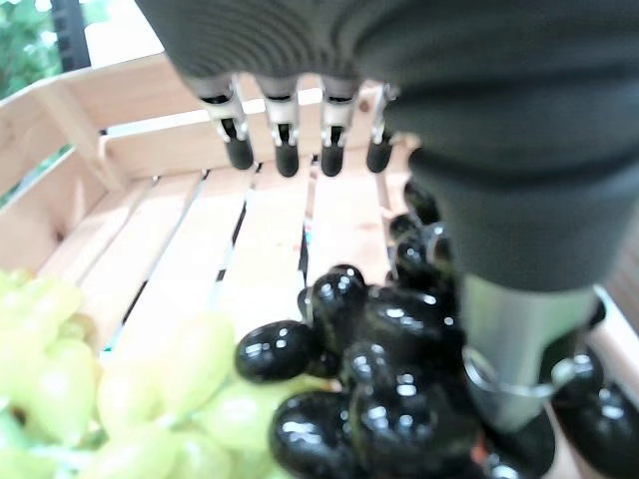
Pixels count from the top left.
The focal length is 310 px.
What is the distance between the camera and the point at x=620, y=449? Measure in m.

0.089 m

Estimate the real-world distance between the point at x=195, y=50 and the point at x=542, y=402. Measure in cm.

12.0 cm

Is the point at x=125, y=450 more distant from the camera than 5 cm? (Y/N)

Y

